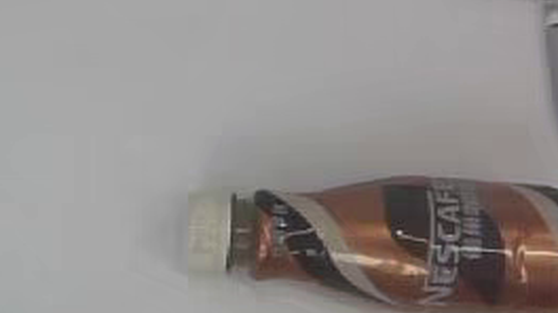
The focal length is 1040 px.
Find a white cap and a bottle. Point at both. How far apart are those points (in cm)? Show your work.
White cap: at (208, 206), depth ≈ 41.7 cm
Bottle: at (404, 242), depth ≈ 41.4 cm
Gap in the image plane ≈ 8.0 cm
Depth gap = 41.7 - 41.4 = 0.3 cm
Distance = √(gap in the image plane² + depth gap²) = √(8.0² + 0.3²) = 8.0 cm
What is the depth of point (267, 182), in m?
0.460
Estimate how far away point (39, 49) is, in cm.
45.3
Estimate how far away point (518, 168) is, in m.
0.486
